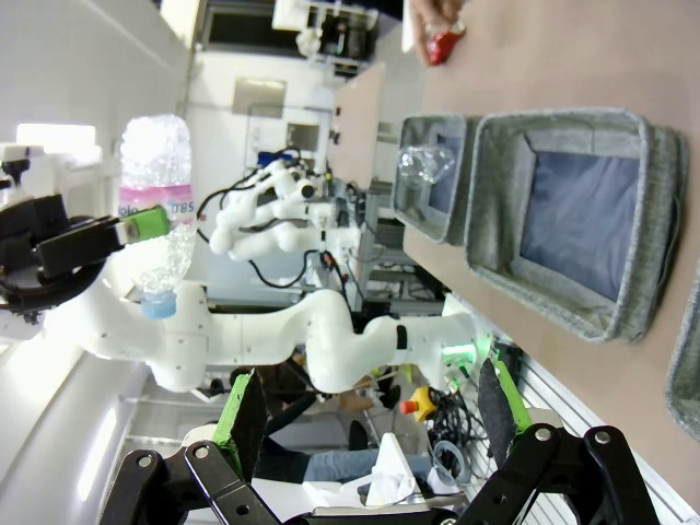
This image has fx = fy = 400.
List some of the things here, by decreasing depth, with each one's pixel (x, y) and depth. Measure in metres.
1. gray fabric basket: [411, 206]; 0.897 m
2. crumpled clear plastic bottle: [418, 165]; 0.801 m
3. gray fabric basket: [506, 146]; 0.527 m

